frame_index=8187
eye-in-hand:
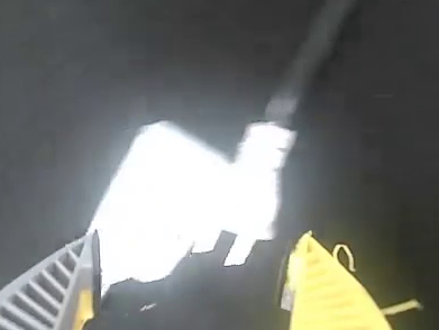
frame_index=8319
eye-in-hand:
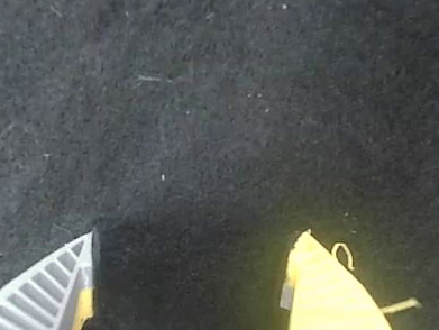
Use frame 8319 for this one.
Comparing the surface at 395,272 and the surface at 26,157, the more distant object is the surface at 395,272.
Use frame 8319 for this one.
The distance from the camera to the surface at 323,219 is 13 cm.
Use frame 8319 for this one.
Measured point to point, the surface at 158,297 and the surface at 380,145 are 7 cm apart.
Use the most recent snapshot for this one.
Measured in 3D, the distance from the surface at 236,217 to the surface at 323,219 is 2 cm.
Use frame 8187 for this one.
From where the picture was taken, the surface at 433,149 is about 19 cm away.
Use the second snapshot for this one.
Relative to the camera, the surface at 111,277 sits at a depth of 13 cm.
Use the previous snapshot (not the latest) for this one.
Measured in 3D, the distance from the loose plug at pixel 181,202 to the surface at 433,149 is 9 cm.
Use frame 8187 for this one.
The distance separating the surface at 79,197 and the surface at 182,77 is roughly 6 cm.
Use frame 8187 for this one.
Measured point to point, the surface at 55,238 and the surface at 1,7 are 8 cm apart.
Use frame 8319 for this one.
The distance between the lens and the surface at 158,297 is 13 cm.
